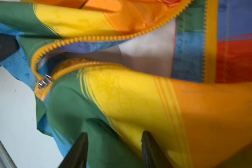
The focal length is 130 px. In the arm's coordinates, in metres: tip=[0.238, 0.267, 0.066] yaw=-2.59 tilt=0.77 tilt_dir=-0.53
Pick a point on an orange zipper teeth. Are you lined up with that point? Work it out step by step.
Orange zipper teeth: at (105, 38)
Spot straight below the gripper: (116, 136)
Offset right in the picture: about -0.012 m
Offset up in the picture: about 0.076 m
Picture right, in the arm's axes = (cos(yaw), sin(yaw)) = (cos(-2.59), sin(-2.59)) = (-0.852, -0.524)
Picture up, in the arm's axes = (-sin(yaw), cos(yaw)) = (0.524, -0.852)
Move = offset right * picture right + offset up * picture up = -0.012 * (-0.852, -0.524) + 0.076 * (0.524, -0.852) = (0.050, -0.058) m
Target = tip + move = (0.238, 0.267) + (0.050, -0.058) = (0.288, 0.209) m
Length of the move = sqrt(0.050^2 + (-0.058)^2) = 0.077 m
Lined up (within 0.02 m)? 0.077 >= 0.02, so no
